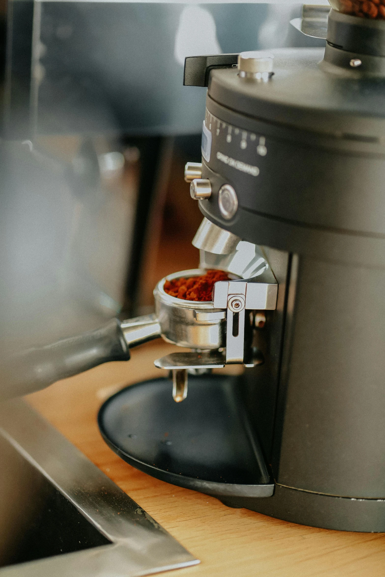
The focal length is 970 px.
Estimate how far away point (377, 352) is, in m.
0.72
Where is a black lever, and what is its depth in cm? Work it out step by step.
Location: (205, 67)
Edge pixels: (183, 76), (238, 55)
Size in the image = sqrt((238 - 183)^2 + (76 - 55)^2) = 59 px
True size: about 4.8 cm
Depth = focal length * true size / size in the image = 970 * 4.8 / 59 = 78.9 cm
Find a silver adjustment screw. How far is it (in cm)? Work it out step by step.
Location: (255, 64)
Edge pixels: (238, 63), (272, 66)
Size in the image = sqrt((272 - 238)^2 + (66 - 63)^2) = 34 px
True size: about 2.5 cm
Depth = focal length * true size / size in the image = 970 * 2.5 / 34 = 71.3 cm
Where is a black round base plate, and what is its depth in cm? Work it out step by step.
Location: (188, 435)
Edge pixels: (103, 404), (266, 468)
Size in the image = sqrt((266 - 103)^2 + (468 - 404)^2) = 175 px
True size: about 15.4 cm
Depth = focal length * true size / size in the image = 970 * 15.4 / 175 = 85.4 cm
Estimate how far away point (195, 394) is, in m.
0.92
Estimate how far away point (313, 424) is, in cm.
75.1
